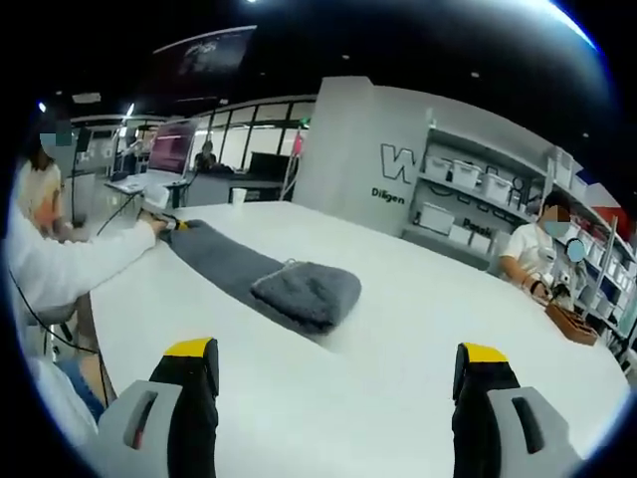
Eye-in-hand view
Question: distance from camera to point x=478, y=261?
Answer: 221 cm

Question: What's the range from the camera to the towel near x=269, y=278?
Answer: 37 cm

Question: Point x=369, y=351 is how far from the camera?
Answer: 29 cm

